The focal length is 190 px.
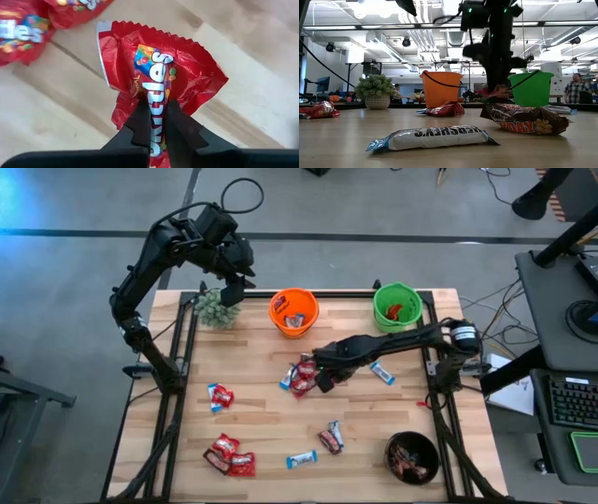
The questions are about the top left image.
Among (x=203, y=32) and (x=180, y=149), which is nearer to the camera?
(x=180, y=149)

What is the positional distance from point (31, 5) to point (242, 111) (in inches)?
7.37

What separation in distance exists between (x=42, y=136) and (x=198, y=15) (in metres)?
0.175

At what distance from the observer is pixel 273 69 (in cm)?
15.8

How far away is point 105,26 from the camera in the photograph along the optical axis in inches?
3.70

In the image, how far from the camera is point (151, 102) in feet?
0.319

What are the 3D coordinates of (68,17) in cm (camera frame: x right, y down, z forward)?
(-5.7, -4.7, 13.1)

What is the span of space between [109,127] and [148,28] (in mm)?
108

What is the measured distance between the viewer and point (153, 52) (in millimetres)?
96

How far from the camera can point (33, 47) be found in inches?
5.49

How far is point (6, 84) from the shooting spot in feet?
0.542

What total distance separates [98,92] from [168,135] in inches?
3.76

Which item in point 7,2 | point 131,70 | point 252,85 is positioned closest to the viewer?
point 131,70

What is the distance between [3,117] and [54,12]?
4.51 inches

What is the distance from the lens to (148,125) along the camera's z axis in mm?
77

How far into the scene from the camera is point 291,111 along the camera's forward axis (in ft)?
0.545

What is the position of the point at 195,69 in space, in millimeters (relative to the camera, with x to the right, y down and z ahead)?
(25, -7, 101)

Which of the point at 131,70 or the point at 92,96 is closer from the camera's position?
the point at 131,70

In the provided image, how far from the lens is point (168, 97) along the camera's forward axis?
10.3 cm

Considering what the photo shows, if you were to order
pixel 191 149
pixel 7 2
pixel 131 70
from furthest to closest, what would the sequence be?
pixel 7 2
pixel 131 70
pixel 191 149

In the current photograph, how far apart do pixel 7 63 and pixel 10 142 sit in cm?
8.2

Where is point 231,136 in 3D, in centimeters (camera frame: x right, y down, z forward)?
(7.4, 4.8, 17.3)

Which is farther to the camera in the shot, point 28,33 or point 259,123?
point 259,123
